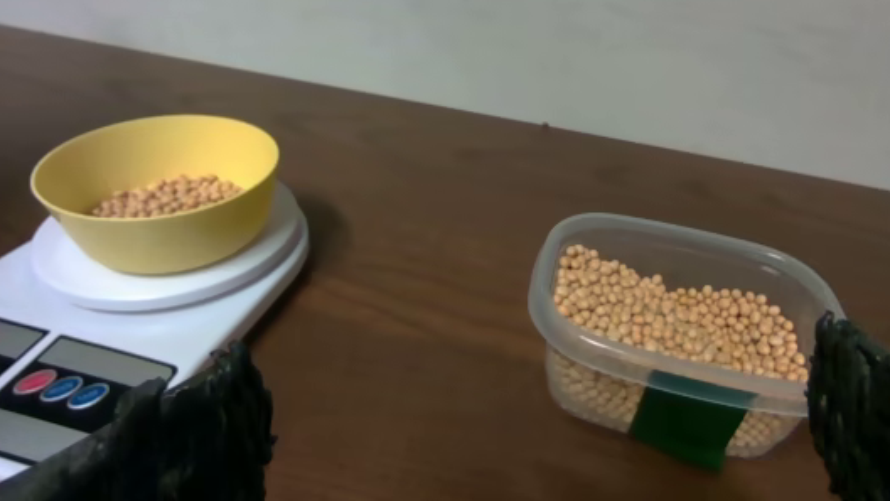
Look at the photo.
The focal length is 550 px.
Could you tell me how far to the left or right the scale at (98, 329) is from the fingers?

217 millimeters left

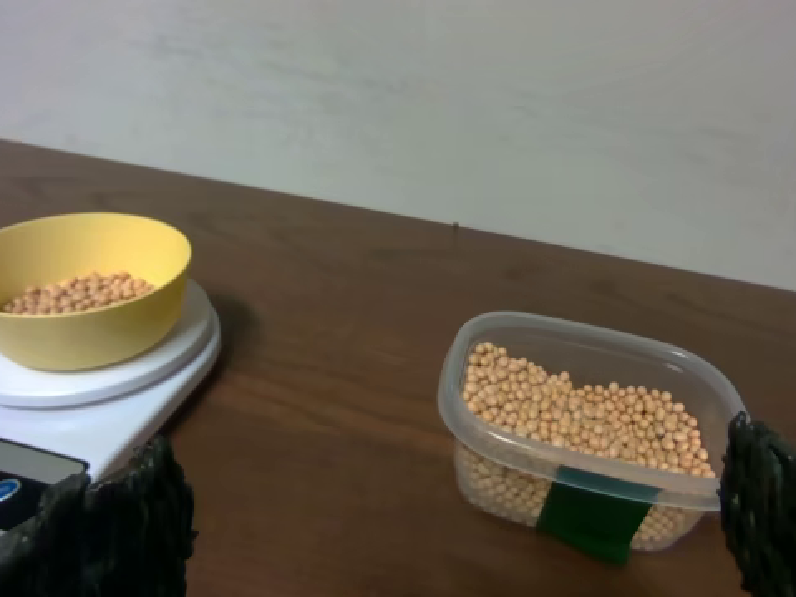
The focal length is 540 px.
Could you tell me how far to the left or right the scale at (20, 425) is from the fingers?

216 millimeters left

